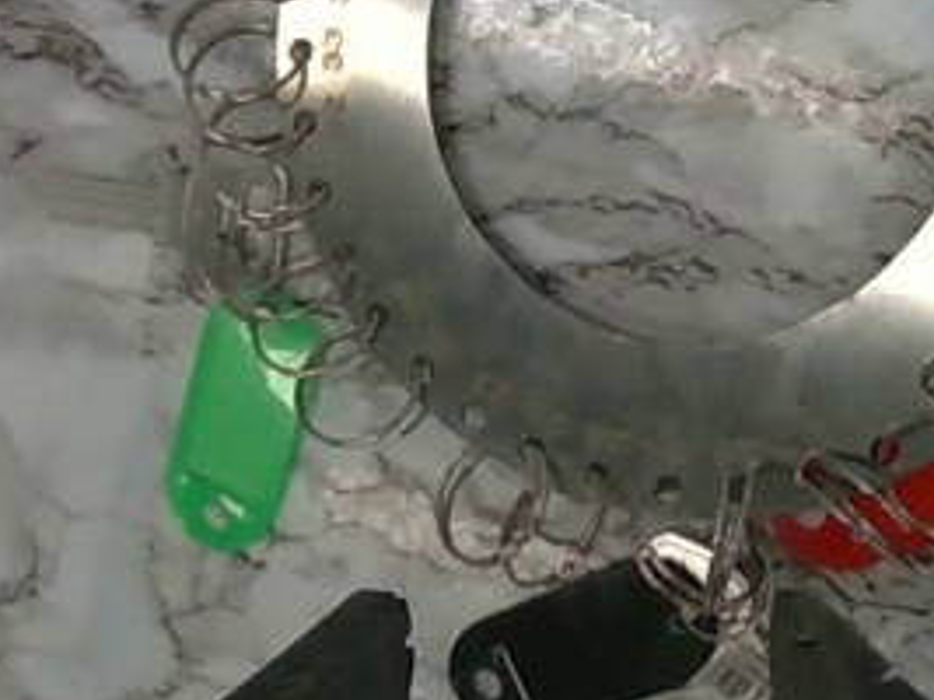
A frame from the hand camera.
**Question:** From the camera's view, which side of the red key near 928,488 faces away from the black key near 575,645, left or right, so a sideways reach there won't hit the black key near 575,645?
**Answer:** right

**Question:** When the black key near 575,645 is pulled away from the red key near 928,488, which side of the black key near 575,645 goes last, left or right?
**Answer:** right

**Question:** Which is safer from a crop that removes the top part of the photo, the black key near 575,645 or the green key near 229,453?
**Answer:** the black key

